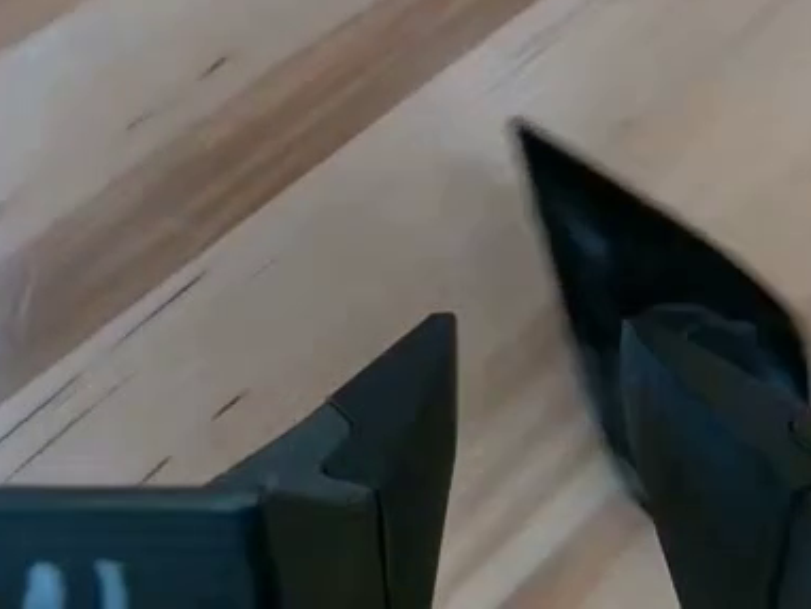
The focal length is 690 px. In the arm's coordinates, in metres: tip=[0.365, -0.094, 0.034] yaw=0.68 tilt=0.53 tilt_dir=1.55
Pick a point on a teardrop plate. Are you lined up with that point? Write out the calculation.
Teardrop plate: at (654, 271)
Where the gripper would land: (501, 339)
Offset right in the picture ≈ 0.023 m
Offset up in the picture ≈ 0.012 m
Picture right, in the arm's axes = (cos(yaw), sin(yaw)) = (cos(0.68), sin(0.68)) = (0.778, 0.629)
Picture up, in the arm's axes = (-sin(yaw), cos(yaw)) = (-0.629, 0.778)
Move = offset right × picture right + offset up × picture up = 0.023 × (0.778, 0.629) + 0.012 × (-0.629, 0.778) = (0.010, 0.024) m
Goal = tip + move = (0.365, -0.094) + (0.010, 0.024) = (0.375, -0.070) m
Length of the move = √(0.010² + 0.024²) = 0.026 m
Lined up (within 0.02 m)? 0.026 ≥ 0.02, so no
